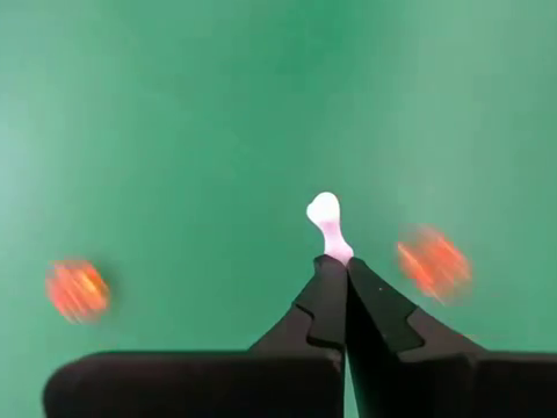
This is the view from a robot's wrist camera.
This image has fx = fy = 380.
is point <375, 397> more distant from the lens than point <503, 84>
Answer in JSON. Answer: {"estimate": false}
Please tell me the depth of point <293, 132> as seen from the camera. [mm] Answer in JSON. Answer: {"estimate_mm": 194}
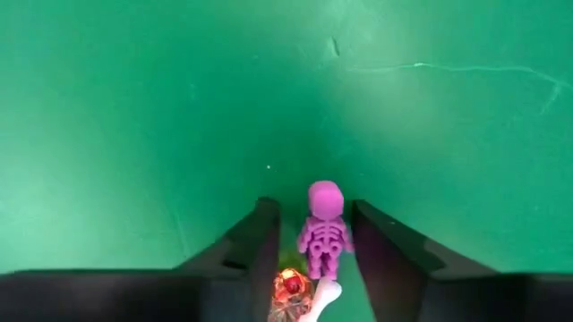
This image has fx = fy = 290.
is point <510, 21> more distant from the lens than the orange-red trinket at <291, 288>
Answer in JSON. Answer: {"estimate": false}
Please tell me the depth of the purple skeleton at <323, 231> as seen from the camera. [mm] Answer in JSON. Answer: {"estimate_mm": 94}
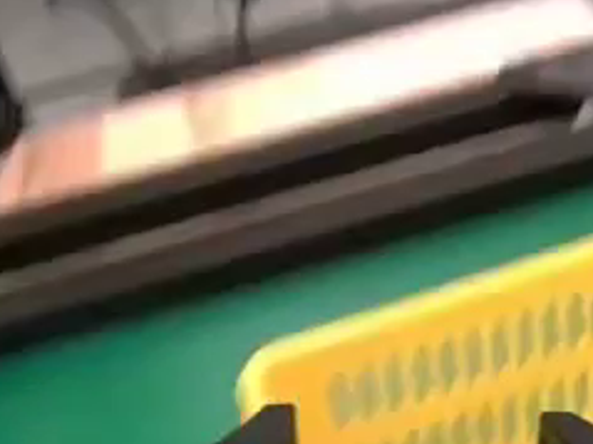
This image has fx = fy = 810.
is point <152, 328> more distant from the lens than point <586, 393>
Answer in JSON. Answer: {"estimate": true}
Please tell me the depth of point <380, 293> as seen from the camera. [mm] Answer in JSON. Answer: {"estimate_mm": 286}
